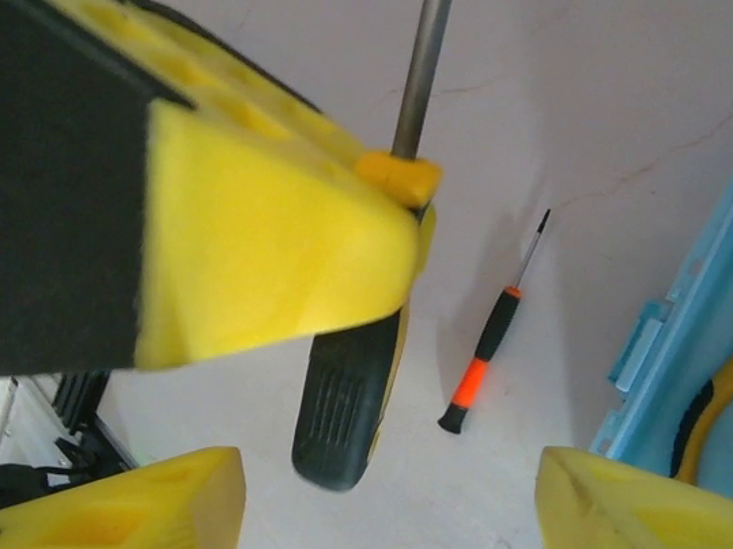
| nearer item, point <340, 264> vs point <521, 477> | Point <340, 264> |
| deeper of point <465, 309> and point <301, 371> | Point <301, 371> |
| distance camera to point <594, 265> | 29.1 cm |
